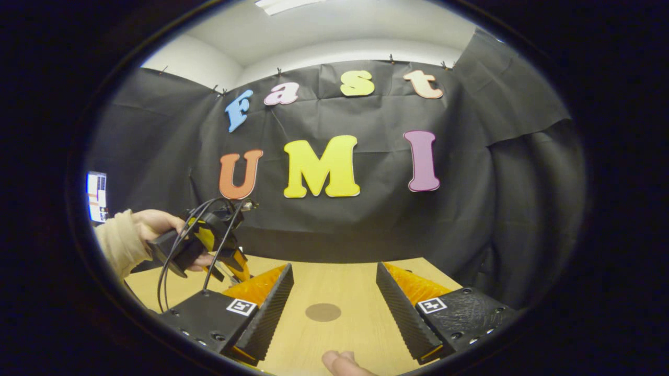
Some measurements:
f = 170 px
1. Note to self: check how much farther the spot at pixel column 358, row 204 is from the camera than the spot at pixel column 327, row 291.
A: 22.8 cm B: 15.9 cm C: 11.0 cm
A
2. How far into the scene is the spot at pixel column 211, row 166, counting from the camera?
A: 86.3 cm B: 59.9 cm C: 41.5 cm D: 28.8 cm
A
3. I'd like the distance from the camera to the spot at pixel column 463, row 260.
A: 31.7 cm B: 58.8 cm
B
